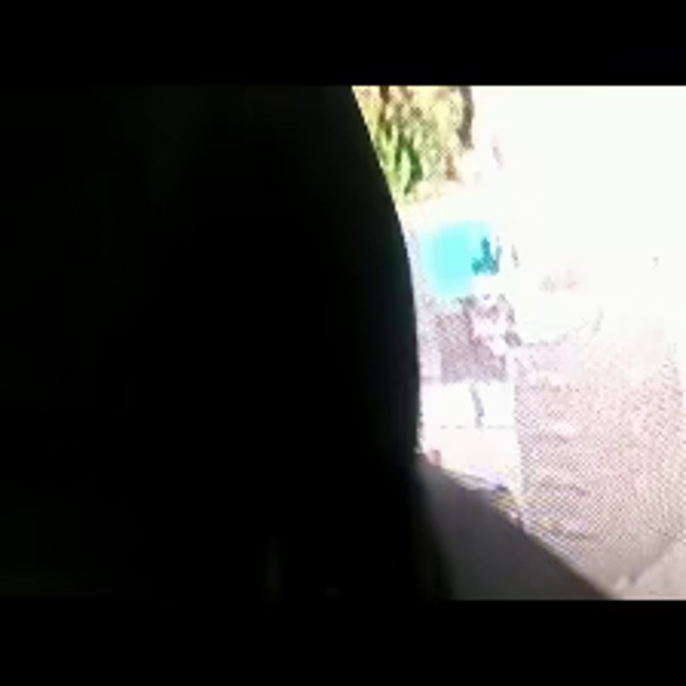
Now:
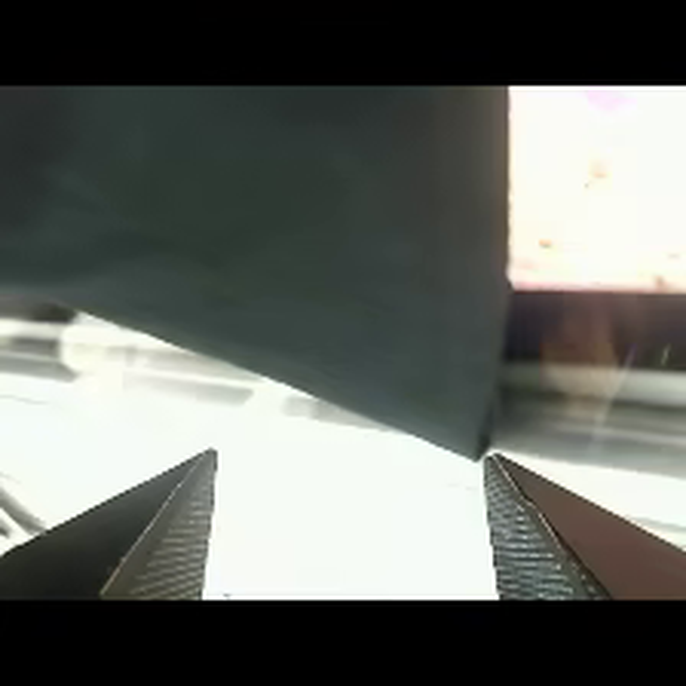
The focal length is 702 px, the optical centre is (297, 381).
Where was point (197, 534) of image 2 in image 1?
on the gripper
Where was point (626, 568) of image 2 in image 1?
on the gripper
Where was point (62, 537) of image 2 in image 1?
on the gripper
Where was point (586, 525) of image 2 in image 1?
on the gripper
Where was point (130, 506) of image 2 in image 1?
on the gripper
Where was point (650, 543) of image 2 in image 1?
on the gripper
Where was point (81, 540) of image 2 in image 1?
on the gripper
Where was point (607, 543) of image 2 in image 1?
on the gripper
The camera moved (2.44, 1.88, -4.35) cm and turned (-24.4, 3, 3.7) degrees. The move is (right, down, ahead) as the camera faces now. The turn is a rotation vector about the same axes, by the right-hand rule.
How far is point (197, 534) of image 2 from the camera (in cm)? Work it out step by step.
In image 1: it moves with the camera, so can't triangulate
Depth: about 15.2 cm
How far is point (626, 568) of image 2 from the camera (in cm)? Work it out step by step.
In image 1: it moves with the camera, so can't triangulate
Depth: about 10.3 cm
